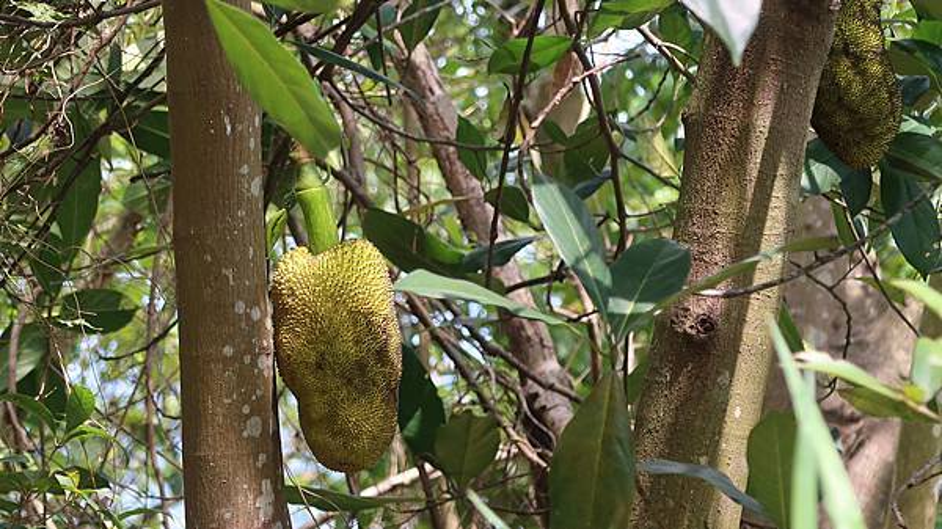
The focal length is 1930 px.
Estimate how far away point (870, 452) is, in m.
4.070
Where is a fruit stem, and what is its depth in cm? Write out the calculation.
Pixel: (317, 218)
Endpoints: (311, 187), (324, 250)
Span in the image = √((324 − 311)² + (250 − 187)²) = 64 px
True span ≈ 9.0 cm
Distance from the camera = focal length × true span / span in the image = 1930 × 9.0 / 64 = 271.4 cm
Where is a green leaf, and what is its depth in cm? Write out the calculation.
Pixel: (465, 292)
Endpoints: (396, 281), (564, 322)
Span in the image = √((564 − 396)² + (322 − 281)²) = 173 px
True span ≈ 19.4 cm
Distance from the camera = focal length × true span / span in the image = 1930 × 19.4 / 173 = 216.4 cm
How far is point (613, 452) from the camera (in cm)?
224.0
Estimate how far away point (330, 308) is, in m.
2.574
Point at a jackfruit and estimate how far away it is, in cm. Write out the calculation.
Pixel: (339, 350)
Endpoints: (327, 250), (355, 470)
Span in the image = √((355 − 327)² + (470 − 250)²) = 222 px
True span ≈ 29.5 cm
Distance from the camera = focal length × true span / span in the image = 1930 × 29.5 / 222 = 256.5 cm
